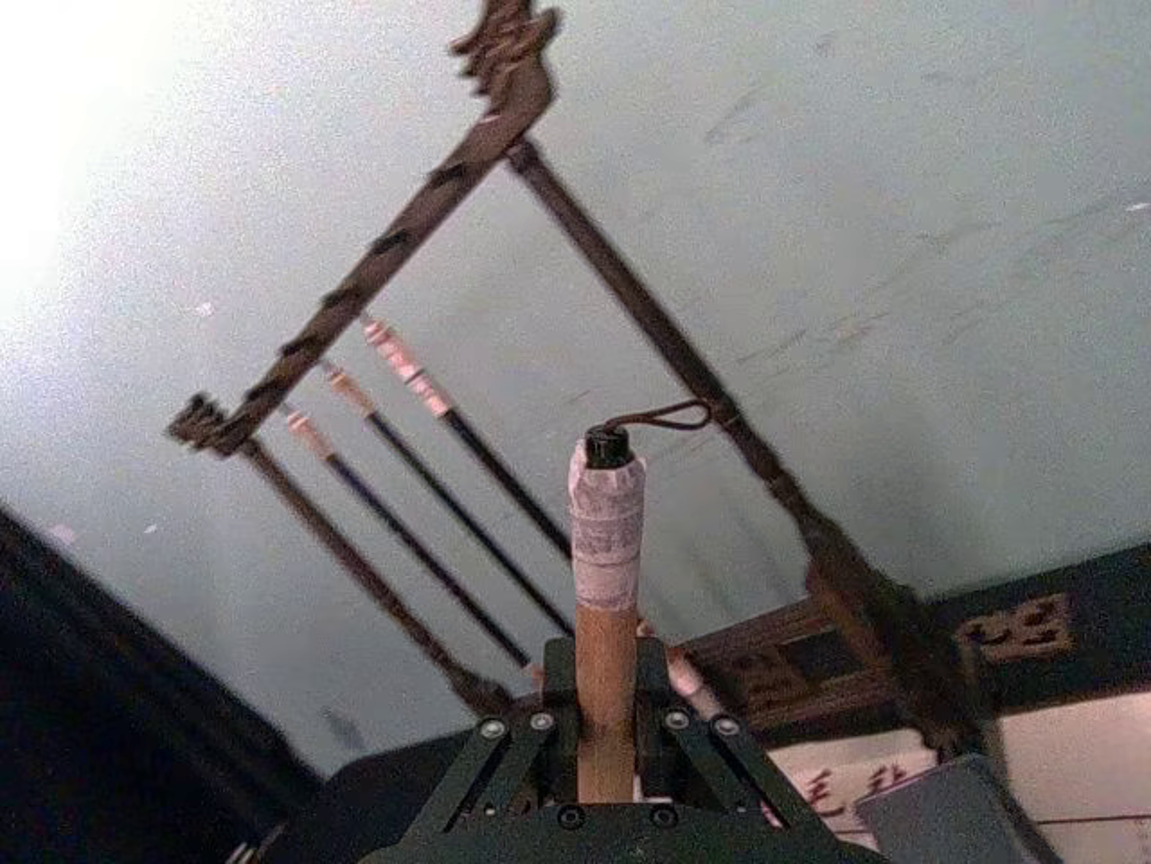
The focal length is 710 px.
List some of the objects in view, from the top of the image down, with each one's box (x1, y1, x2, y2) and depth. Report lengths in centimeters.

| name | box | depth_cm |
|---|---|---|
| black calligraphy brush | [320, 358, 574, 635] | 33.7 |
| black calligraphy brush | [281, 403, 531, 670] | 35.9 |
| gray rectangular object | [856, 754, 1059, 864] | 23.7 |

